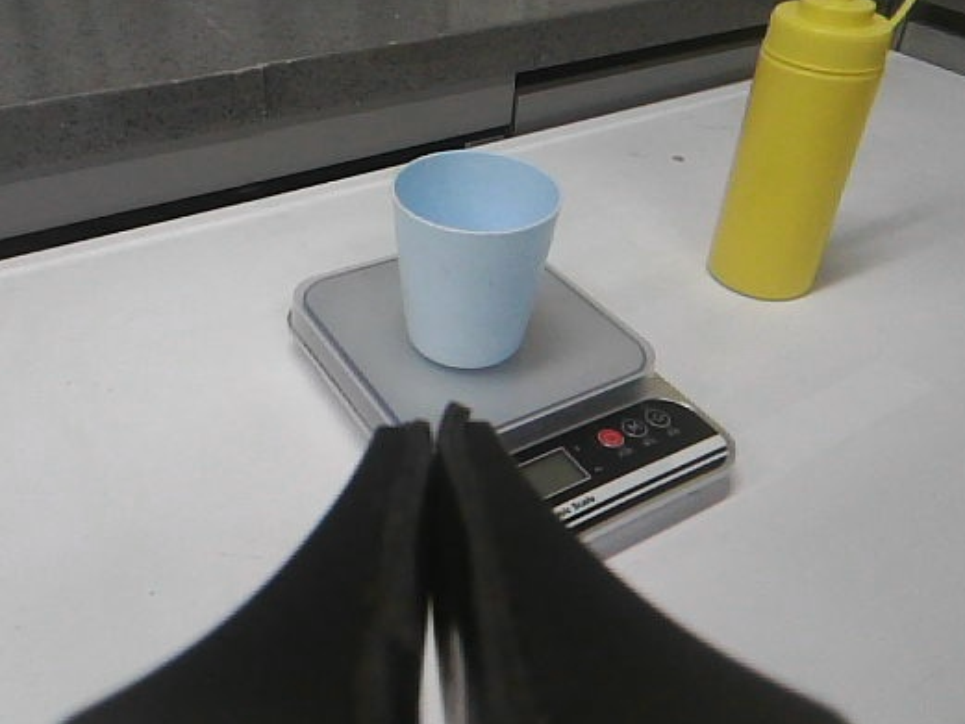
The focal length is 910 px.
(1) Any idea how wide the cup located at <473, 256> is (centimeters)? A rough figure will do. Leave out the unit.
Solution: 6
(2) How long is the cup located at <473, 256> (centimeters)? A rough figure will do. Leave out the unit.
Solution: 10
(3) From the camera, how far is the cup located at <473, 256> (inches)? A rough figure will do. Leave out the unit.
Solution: 15
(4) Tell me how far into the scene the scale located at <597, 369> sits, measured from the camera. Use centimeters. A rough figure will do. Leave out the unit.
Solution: 43
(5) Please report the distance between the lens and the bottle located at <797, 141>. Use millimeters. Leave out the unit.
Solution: 497
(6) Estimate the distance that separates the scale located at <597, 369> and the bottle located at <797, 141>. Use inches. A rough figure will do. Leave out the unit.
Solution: 7
